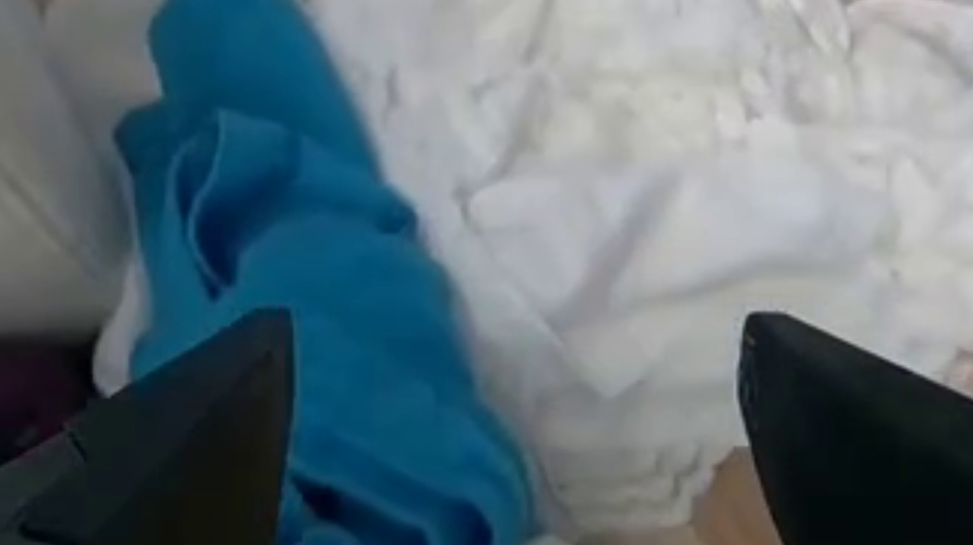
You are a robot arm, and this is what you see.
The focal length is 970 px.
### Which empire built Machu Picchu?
The Inca Empire built Machu Picchu in the 15th century.

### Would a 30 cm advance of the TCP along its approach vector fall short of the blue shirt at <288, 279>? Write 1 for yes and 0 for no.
0

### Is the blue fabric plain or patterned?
plain, with folds

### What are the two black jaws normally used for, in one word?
gripping

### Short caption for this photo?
Gripper over blue and white fabric

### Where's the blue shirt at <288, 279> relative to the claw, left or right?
Easy: left.

